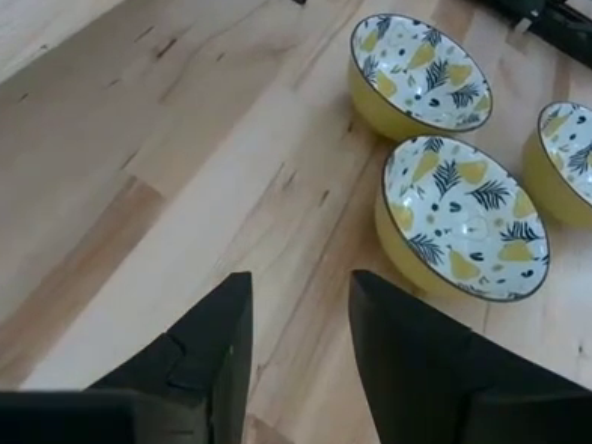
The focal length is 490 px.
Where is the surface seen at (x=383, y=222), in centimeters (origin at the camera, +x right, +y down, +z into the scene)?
(5.2, 0.0, 30.2)

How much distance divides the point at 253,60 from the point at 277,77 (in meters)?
0.024

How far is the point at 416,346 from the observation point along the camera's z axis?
0.244 feet

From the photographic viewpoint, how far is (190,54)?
375 millimetres

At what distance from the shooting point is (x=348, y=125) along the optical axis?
40.0cm

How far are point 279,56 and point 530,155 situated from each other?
0.720ft

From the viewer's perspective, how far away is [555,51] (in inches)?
23.86

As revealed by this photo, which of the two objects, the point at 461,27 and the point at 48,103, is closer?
the point at 48,103

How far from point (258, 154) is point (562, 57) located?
46.0cm

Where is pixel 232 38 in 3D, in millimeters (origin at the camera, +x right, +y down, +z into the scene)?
(-54, -154, 403)

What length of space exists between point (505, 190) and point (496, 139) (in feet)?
0.443

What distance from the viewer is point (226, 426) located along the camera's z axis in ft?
0.234

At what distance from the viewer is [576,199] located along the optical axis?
1.218 ft

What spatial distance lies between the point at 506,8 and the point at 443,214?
372 mm

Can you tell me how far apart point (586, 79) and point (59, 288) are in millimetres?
623

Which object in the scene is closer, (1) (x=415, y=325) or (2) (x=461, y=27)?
(1) (x=415, y=325)

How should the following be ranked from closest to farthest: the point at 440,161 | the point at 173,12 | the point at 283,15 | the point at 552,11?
the point at 440,161 < the point at 173,12 < the point at 283,15 < the point at 552,11

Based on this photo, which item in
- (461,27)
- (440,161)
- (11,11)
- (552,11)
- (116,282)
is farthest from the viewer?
(552,11)

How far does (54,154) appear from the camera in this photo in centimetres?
28.7

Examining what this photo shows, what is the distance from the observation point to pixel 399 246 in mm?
291

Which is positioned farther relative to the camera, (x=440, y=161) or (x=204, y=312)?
(x=440, y=161)

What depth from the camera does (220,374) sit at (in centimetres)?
6.5

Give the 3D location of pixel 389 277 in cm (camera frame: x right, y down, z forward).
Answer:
(6.2, 3.7, 33.5)
